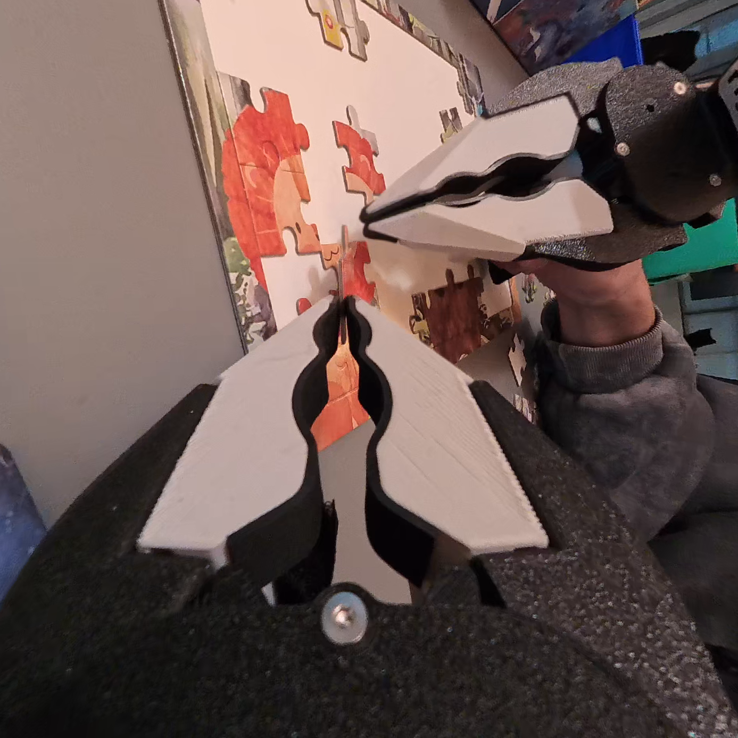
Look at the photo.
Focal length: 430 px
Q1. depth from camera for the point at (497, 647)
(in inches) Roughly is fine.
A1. 2 inches

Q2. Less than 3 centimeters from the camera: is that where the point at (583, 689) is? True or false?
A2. False

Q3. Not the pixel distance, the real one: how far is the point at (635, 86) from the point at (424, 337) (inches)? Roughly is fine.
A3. 6 inches

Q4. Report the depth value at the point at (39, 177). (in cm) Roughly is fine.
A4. 9 centimeters

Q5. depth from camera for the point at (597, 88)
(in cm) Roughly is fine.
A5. 18 centimeters

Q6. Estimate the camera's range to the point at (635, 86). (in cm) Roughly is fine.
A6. 18 centimeters

